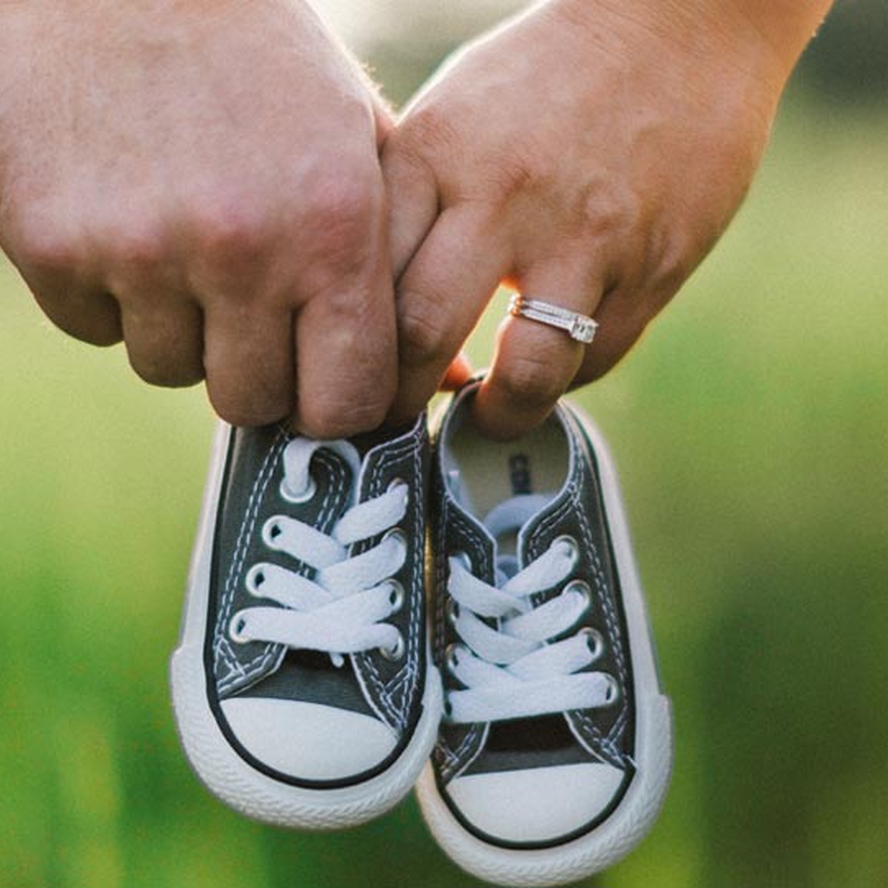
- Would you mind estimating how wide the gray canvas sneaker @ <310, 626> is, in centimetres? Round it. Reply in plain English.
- About 6 cm across.
